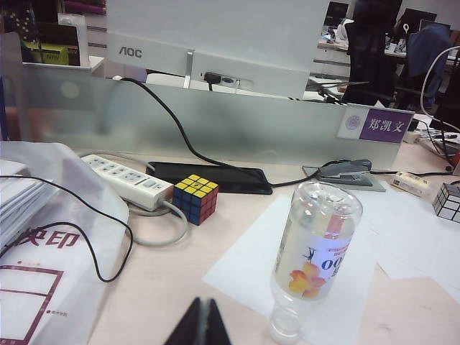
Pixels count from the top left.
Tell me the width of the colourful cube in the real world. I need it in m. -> 0.073 meters
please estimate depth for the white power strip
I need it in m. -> 0.564 meters
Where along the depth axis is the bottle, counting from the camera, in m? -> 0.304 meters
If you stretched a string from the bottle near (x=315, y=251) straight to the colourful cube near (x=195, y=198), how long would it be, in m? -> 0.271 meters
